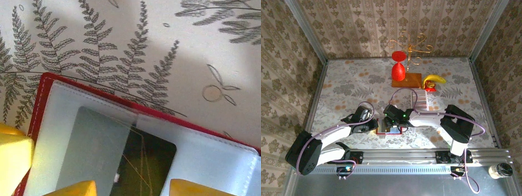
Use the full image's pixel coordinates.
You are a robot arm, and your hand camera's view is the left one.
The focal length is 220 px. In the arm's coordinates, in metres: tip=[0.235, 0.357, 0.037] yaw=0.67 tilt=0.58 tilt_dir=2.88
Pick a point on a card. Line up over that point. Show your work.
Card: at (145, 158)
Going straight down, the gripper lands at: (143, 181)
Error right in the image ≈ 0.002 m
Error up in the image ≈ 0.012 m
Image right, in the arm's axes = (cos(yaw), sin(yaw)) = (cos(0.67), sin(0.67)) = (0.784, 0.621)
Image up, in the arm's axes = (-sin(yaw), cos(yaw)) = (-0.621, 0.784)
Move = error right · image right + error up · image up = 0.002 · (0.784, 0.621) + 0.012 · (-0.621, 0.784) = (-0.006, 0.011) m
Target = tip + move = (0.235, 0.357) + (-0.006, 0.011) = (0.229, 0.368) m
Distance to move = √((-0.006)² + 0.011²) = 0.013 m
Lined up before the move (within 0.02 m)? 0.013 < 0.02, so yes
